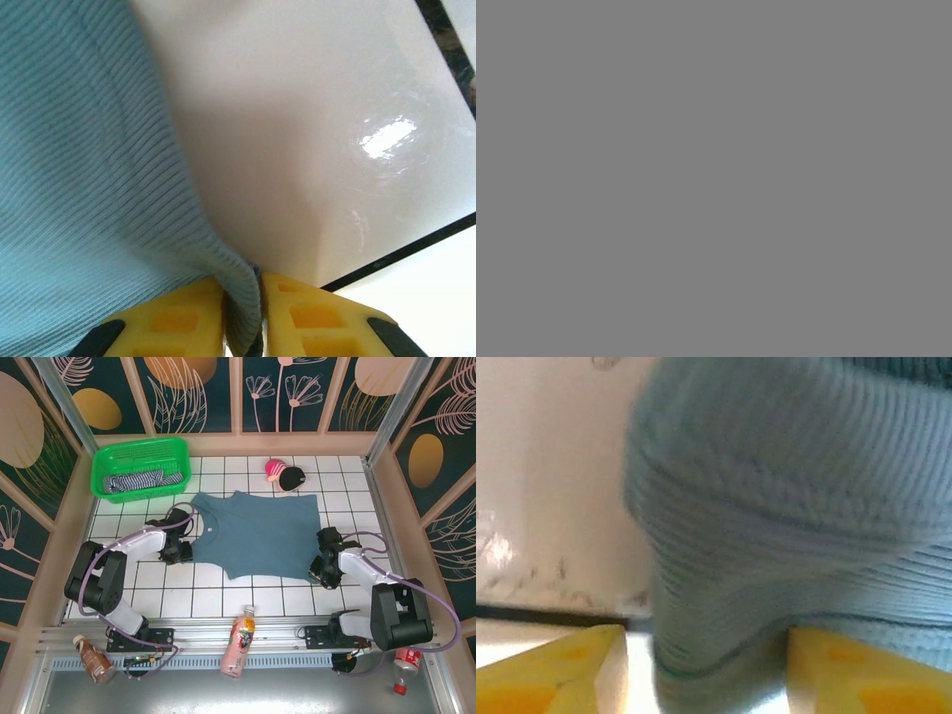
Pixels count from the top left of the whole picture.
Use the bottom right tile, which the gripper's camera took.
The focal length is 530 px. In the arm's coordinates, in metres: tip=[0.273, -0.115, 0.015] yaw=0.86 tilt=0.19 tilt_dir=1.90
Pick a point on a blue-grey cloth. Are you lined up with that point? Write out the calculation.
Blue-grey cloth: at (875, 512)
Going straight down, the gripper lands at: (706, 652)
Offset right in the image ≈ 0.025 m
Offset up in the image ≈ 0.029 m
Image right, in the arm's axes = (cos(yaw), sin(yaw)) = (cos(0.86), sin(0.86)) = (0.652, 0.758)
Image up, in the arm's axes = (-sin(yaw), cos(yaw)) = (-0.758, 0.652)
Move = offset right · image right + offset up · image up = 0.025 · (0.652, 0.758) + 0.029 · (-0.758, 0.652) = (-0.006, 0.038) m
New position = tip + move = (0.273, -0.115) + (-0.006, 0.038) = (0.267, -0.077) m
Length of the move = √((-0.006)² + 0.038²) = 0.038 m
Lined up (within 0.02 m)? 0.038 ≥ 0.02, so no
